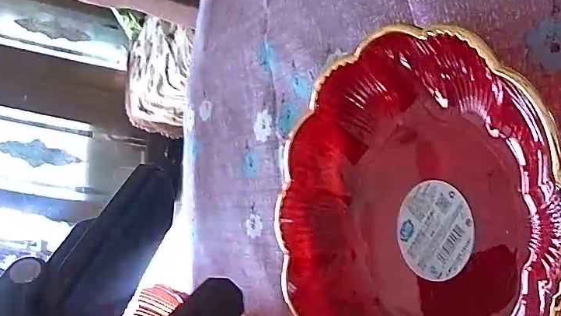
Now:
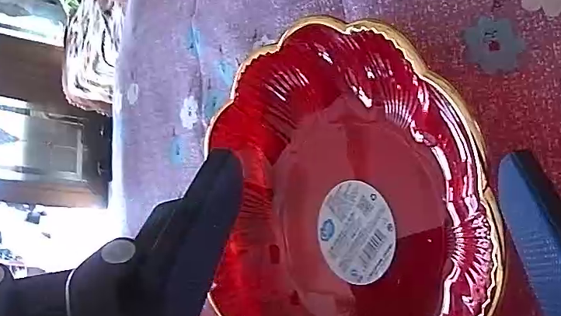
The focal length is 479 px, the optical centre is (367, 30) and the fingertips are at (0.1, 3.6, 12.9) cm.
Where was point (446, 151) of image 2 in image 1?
[521, 142]
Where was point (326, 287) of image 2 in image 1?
[406, 285]
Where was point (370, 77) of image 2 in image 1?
[445, 78]
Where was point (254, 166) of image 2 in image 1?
[331, 173]
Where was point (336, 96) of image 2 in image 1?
[414, 100]
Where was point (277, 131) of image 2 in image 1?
[354, 138]
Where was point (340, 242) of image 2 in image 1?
[419, 241]
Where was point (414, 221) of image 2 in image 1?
[491, 214]
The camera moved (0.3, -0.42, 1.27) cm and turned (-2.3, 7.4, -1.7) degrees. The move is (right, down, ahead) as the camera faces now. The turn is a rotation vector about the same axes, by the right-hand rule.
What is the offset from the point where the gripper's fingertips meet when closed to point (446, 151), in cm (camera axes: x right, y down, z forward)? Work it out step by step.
Match in image 1: (521, 142)
Lens distortion: too large to triangulate
Depth: about 15.4 cm
Right of the camera = (x - centre x) * depth / focal length = (446 - 367) * 15.4 / 479 = 2.5 cm
Down from the camera = (y - centre y) * depth / focal length = (151 - 30) * 15.4 / 479 = 3.9 cm
From the fingertips = (right, down, depth) - fingertips = (2.5, 3.9, 15.4) - (0.1, 3.6, 12.9) = (2.4, 0.3, 2.5) cm
Would the fingertips close on that exact spot? no
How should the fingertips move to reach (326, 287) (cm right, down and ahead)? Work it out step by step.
Match in image 1: (406, 285)
Lens distortion: large, but it mostly cancels out here
With the camera's turn undone = (406, 285) rotated by (2.3, -7.4, 1.7) degrees = (337, 261)
Disparity in y = 261 - 287 = -26 px
Pixels from centre = 261 - 30 = 231 px
Depth = (focal length * move down - pixels from centre * move ahead) / disparity = (479 * (-0.42) - 231 * 1.27) / (-26) = (-201.18 - 293.37) / (-26) = -494.55 / (-26) = 19.0 cm
Right of the camera: about -1.8 cm
Down from the camera: about 11.4 cm
From the fingertips = (right, down, depth) - fingertips = (-1.8, 11.4, 19.0) - (0.1, 3.6, 12.9) = (-1.9, 7.8, 6.1) cm
Would the fingertips close on that exact spot? no
